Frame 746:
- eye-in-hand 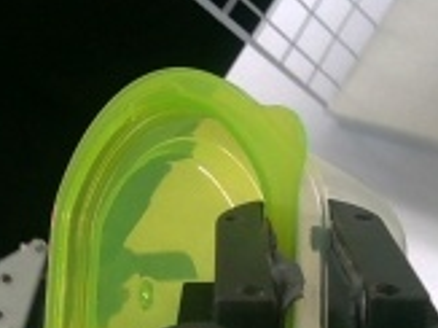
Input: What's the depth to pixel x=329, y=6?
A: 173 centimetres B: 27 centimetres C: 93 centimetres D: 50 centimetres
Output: D
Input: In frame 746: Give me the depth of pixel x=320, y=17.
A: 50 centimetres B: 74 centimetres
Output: A
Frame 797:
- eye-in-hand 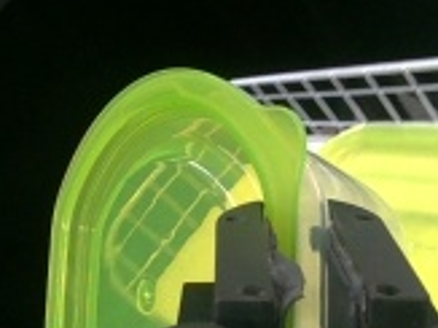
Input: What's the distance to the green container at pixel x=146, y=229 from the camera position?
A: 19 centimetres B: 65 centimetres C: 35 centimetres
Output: A
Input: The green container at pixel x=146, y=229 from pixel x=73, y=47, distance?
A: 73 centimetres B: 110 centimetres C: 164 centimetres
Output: B
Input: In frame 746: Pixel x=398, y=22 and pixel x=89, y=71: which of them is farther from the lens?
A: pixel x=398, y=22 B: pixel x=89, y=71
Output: B
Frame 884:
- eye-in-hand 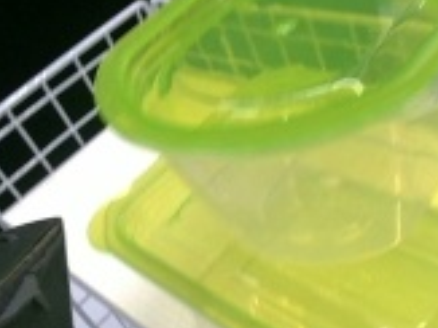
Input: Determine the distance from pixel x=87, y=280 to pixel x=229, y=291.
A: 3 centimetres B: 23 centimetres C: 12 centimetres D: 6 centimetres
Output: C
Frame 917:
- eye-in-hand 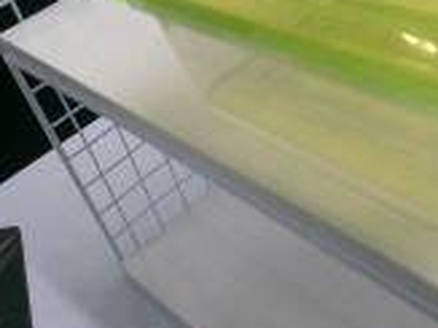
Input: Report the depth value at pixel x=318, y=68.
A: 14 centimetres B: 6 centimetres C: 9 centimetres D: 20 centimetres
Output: A
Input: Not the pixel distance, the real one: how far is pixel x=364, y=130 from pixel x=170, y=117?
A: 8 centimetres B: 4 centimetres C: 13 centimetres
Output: A
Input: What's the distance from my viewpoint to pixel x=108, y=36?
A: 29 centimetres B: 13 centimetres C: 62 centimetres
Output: A
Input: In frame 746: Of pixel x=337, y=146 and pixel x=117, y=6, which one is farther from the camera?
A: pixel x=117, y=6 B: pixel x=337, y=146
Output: A
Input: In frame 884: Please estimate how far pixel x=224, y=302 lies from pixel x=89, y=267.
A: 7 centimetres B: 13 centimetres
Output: B
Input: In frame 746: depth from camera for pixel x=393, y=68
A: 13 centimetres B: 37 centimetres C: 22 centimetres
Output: B
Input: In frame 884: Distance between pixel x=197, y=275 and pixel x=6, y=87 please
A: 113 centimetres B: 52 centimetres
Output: A
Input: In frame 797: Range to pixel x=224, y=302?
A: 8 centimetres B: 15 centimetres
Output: A
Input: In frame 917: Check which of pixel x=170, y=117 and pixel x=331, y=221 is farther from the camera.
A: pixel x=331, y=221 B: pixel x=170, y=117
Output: B
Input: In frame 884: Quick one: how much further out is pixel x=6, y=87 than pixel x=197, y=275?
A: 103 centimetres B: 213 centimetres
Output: A
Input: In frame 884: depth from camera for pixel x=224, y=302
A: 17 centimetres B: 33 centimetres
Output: A
